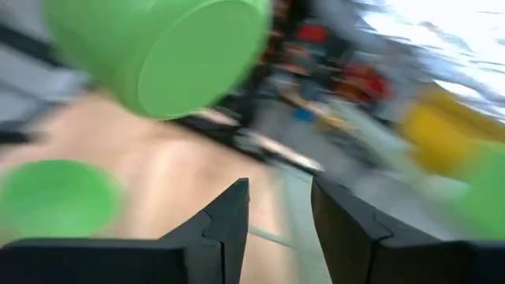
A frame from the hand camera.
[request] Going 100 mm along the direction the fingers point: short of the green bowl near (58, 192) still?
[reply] yes
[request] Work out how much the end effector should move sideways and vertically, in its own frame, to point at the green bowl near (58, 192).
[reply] left by 10.3 in, then down by 4.6 in
